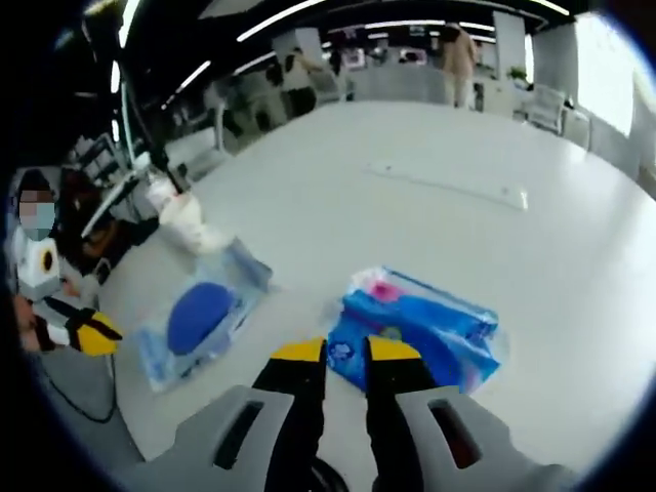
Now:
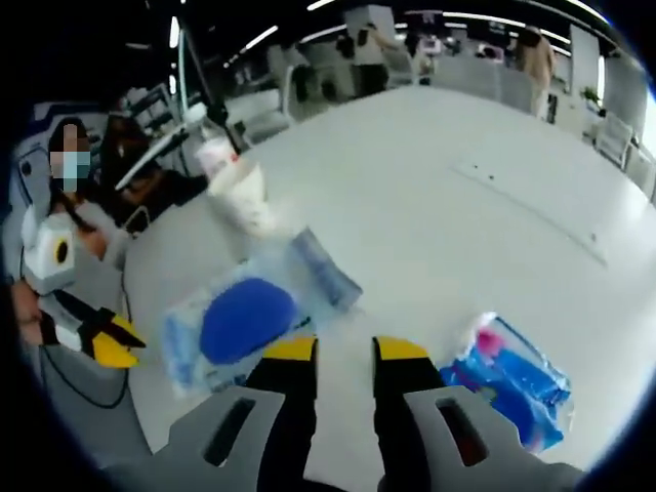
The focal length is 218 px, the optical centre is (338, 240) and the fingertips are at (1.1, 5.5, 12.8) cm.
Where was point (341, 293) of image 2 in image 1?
[260, 276]
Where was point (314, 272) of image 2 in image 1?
[241, 266]
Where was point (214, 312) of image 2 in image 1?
[175, 315]
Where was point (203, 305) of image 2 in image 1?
[167, 313]
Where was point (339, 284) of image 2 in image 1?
[258, 270]
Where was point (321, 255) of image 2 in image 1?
[245, 253]
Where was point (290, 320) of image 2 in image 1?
[228, 305]
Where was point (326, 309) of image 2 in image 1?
[252, 291]
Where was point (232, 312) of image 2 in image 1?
[188, 311]
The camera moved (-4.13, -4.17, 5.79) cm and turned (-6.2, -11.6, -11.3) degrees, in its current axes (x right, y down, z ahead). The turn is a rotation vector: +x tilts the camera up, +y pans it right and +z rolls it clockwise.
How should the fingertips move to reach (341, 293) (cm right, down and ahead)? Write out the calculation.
Match in image 1: (260, 276)
Lens distortion: small
With the camera's turn undone = (260, 276) rotated by (6.2, 11.6, 11.3) degrees = (304, 240)
Shift in y = 240 - 293 = -53 px
Pixels from centre = 240 - 240 = 0 px
Depth = (focal length * move down - pixels from centre * move ahead) / shift = (218 * (-4.17) - 0 * 5.79) / (-53) = (-909.06 - 0) / (-53) = -909.06 / (-53) = 17.2 cm
Right of the camera = (x - centre x) * depth / focal length = (341 - 338) * 17.2 / 218 = 0.2 cm
Down from the camera = (y - centre y) * depth / focal length = (293 - 240) * 17.2 / 218 = 4.2 cm
From the fingertips = (right, down, depth) - fingertips = (0.2, 4.2, 17.2) - (1.1, 5.5, 12.8) = (-0.9, -1.3, 4.4) cm
Would the fingertips close on that exact spot? no
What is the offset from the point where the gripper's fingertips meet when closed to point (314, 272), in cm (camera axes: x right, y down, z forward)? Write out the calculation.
Match in image 1: (241, 266)
Lens distortion: small
With the camera's turn undone = (241, 266) rotated by (6.2, 11.6, 11.3) degrees = (289, 227)
Shift in y = 227 - 272 = -45 px
Pixels from centre = 227 - 240 = -13 px
Depth = (focal length * move down - pixels from centre * move ahead) / shift = (218 * (-4.17) - (-13) * 5.79) / (-45) = (-909.06 - (-75.27)) / (-45) = -833.79 / (-45) = 18.5 cm
Right of the camera = (x - centre x) * depth / focal length = (314 - 338) * 18.5 / 218 = -2.0 cm
Down from the camera = (y - centre y) * depth / focal length = (272 - 240) * 18.5 / 218 = 2.7 cm
From the fingertips = (right, down, depth) - fingertips = (-2.0, 2.7, 18.5) - (1.1, 5.5, 12.8) = (-3.1, -2.8, 5.7) cm
Would the fingertips close on that exact spot? no
